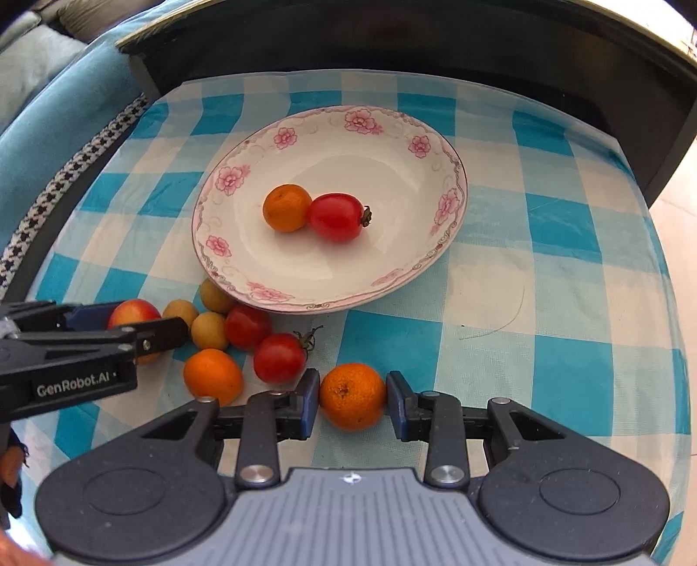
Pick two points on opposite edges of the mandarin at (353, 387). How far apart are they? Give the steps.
Physical size ≈ 3.0 cm
Edges: (353, 362), (353, 432)
Size in the image = 432 - 362 = 70 px
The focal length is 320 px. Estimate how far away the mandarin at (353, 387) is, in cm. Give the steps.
Distance from the camera = focal length · physical size / size in the image = 320 · 3.0 / 70 = 13.7 cm
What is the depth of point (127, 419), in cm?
17.6
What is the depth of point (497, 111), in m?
0.24
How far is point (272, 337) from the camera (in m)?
0.17
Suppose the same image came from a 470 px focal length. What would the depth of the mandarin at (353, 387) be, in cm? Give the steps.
Distance from the camera = focal length · physical size / size in the image = 470 · 3.0 / 70 = 20.1 cm
